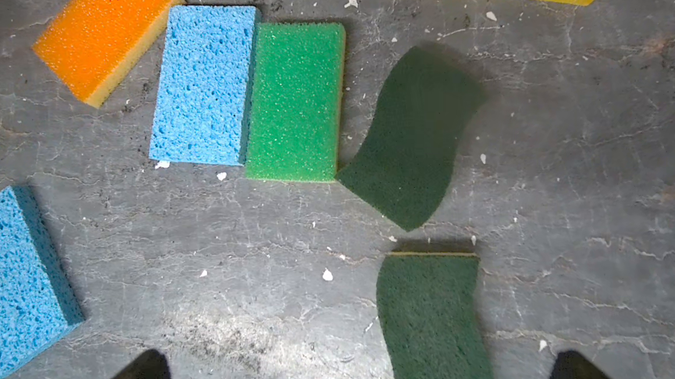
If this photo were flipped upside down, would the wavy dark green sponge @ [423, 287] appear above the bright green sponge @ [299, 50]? yes
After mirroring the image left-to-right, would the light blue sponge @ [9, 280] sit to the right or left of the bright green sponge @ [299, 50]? right
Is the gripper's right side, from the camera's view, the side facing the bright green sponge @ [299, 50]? no
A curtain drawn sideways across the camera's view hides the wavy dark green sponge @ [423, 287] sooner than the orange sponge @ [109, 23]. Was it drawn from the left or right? right
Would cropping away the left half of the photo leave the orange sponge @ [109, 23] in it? no
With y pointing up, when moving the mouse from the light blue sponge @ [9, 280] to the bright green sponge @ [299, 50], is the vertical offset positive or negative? positive
